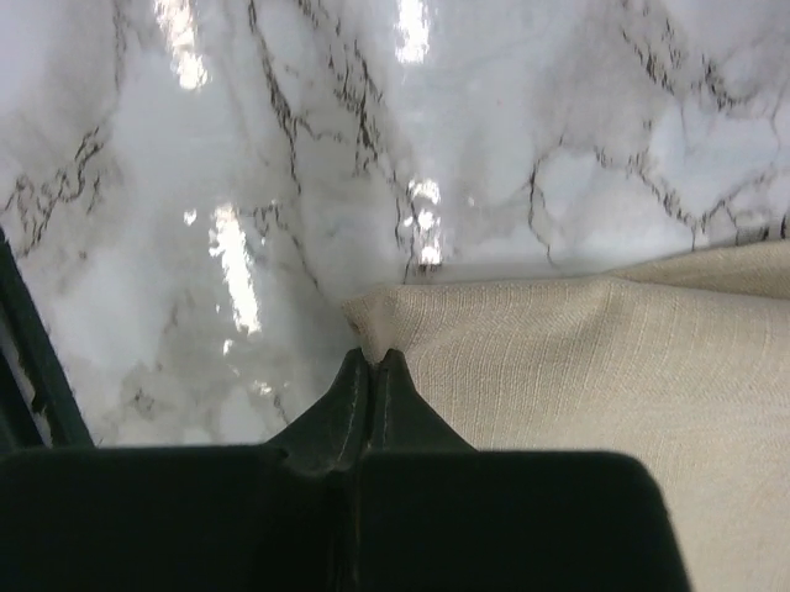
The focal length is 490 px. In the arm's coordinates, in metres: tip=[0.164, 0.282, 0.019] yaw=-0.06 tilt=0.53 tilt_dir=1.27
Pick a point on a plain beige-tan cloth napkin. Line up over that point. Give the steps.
Plain beige-tan cloth napkin: at (657, 363)
Spot straight below the gripper: (375, 350)
Gap right in the image ≈ 0.094 m
Gap up in the image ≈ -0.007 m
Image right, in the arm's axes = (cos(yaw), sin(yaw)) = (cos(-0.06), sin(-0.06)) = (0.998, -0.060)
Image up, in the arm's axes = (-sin(yaw), cos(yaw)) = (0.060, 0.998)
Move = gap right * image right + gap up * image up = 0.094 * (0.998, -0.060) + (-0.007) * (0.060, 0.998) = (0.093, -0.013) m
Goal = tip + move = (0.164, 0.282) + (0.093, -0.013) = (0.257, 0.269) m
Length of the move = sqrt(0.093^2 + (-0.013)^2) = 0.094 m
Lined up already (within 0.02 m)? 0.094 >= 0.02, so no
